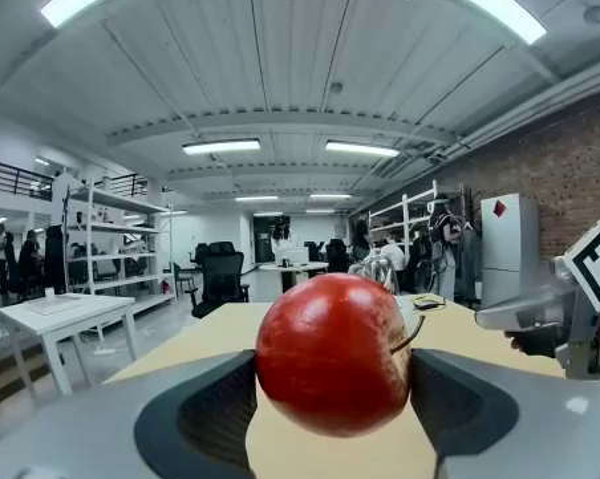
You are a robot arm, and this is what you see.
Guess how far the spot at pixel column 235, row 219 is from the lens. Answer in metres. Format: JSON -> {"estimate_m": 5.09}
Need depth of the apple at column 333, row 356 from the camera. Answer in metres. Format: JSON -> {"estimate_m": 0.06}
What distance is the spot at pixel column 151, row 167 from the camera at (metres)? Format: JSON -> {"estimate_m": 3.63}
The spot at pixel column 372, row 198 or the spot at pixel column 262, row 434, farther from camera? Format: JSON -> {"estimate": "spot at pixel column 372, row 198"}
